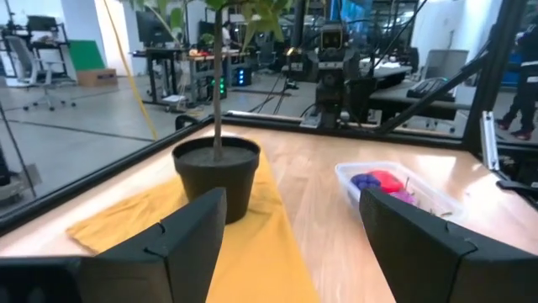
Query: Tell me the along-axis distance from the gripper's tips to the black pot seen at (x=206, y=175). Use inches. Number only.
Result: 8
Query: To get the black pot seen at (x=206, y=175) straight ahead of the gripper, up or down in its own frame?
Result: down
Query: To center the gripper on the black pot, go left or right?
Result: left
